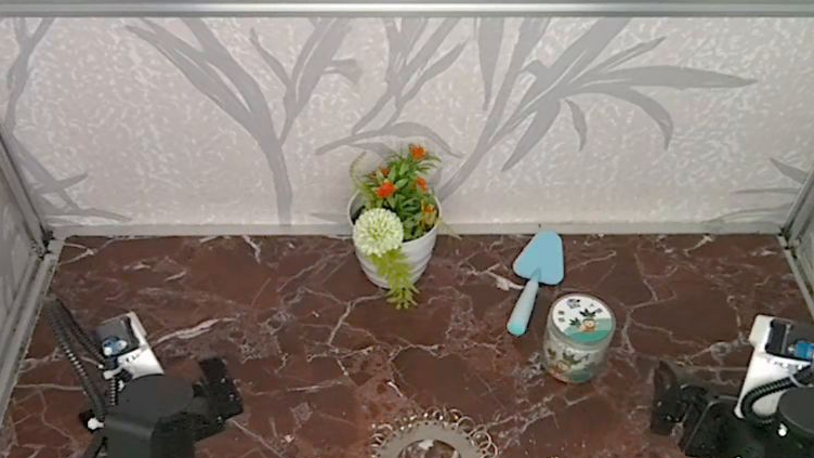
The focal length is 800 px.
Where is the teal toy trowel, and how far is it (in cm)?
(542, 259), 119.4 cm
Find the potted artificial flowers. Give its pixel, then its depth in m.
(393, 211), 1.051 m
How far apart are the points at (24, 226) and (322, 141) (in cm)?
48.5
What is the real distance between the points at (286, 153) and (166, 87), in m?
0.192
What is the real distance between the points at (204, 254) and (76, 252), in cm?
19.9
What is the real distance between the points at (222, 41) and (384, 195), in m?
0.290
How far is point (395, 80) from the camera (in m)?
1.091
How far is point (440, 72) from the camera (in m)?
1.083
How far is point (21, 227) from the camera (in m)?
1.237
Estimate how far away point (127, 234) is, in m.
1.252
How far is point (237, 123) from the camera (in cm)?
113.7
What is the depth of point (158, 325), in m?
1.130
